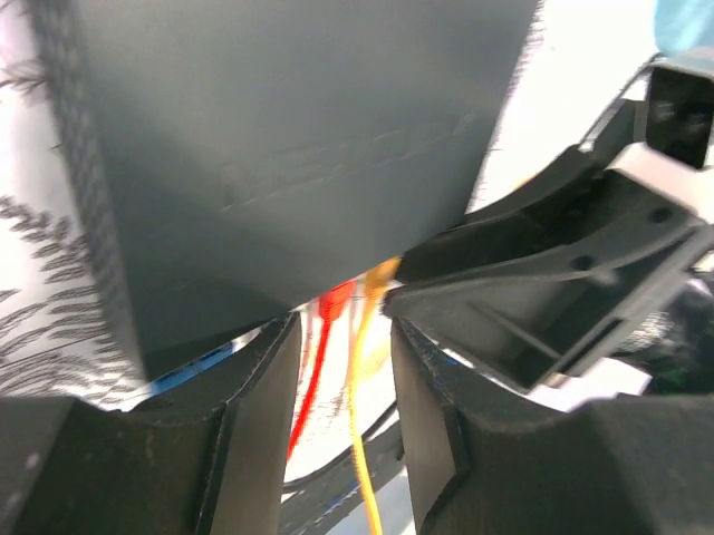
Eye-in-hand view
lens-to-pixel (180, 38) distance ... 2.9 in
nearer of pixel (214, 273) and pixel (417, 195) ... pixel (214, 273)
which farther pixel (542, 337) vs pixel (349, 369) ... pixel (349, 369)
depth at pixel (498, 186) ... 11.4 in
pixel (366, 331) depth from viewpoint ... 9.6 in
